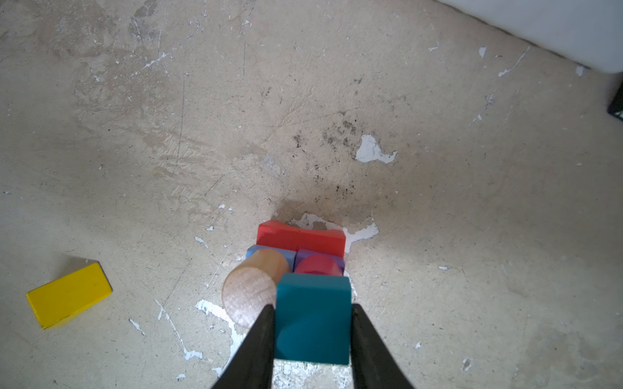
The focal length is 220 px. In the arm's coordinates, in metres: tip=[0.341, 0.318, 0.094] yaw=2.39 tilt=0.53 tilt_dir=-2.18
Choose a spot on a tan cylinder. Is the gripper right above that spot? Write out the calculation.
Tan cylinder: pixel (250, 285)
Spot straight below the gripper: (308, 317)
Offset right in the picture ~ -0.029 m
Offset up in the picture ~ 0.010 m
Picture right, in the arm's axes = (cos(yaw), sin(yaw)) = (cos(2.39), sin(2.39)) = (-0.731, 0.683)
Picture up, in the arm's axes = (-sin(yaw), cos(yaw)) = (-0.683, -0.731)
Move = offset right * picture right + offset up * picture up = -0.029 * (-0.731, 0.683) + 0.010 * (-0.683, -0.731) = (0.014, -0.027) m
New position = tip + move = (0.341, 0.318) + (0.014, -0.027) = (0.355, 0.291) m
Length of the move = sqrt(0.014**2 + (-0.027)**2) = 0.030 m
Lined up (within 0.02 m)? 0.030 >= 0.02, so no
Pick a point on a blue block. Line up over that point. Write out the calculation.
Blue block: pixel (312, 312)
Spot straight below the gripper: (308, 317)
Offset right in the picture ~ 0.002 m
Offset up in the picture ~ 0.006 m
Picture right, in the arm's axes = (cos(yaw), sin(yaw)) = (cos(2.39), sin(2.39)) = (-0.731, 0.683)
Picture up, in the arm's axes = (-sin(yaw), cos(yaw)) = (-0.683, -0.731)
Move = offset right * picture right + offset up * picture up = 0.002 * (-0.731, 0.683) + 0.006 * (-0.683, -0.731) = (-0.006, -0.003) m
New position = tip + move = (0.341, 0.318) + (-0.006, -0.003) = (0.335, 0.315) m
Length of the move = sqrt((-0.006)**2 + (-0.003)**2) = 0.007 m
Lined up to begin with (within 0.02 m)? 0.007 < 0.02, so yes
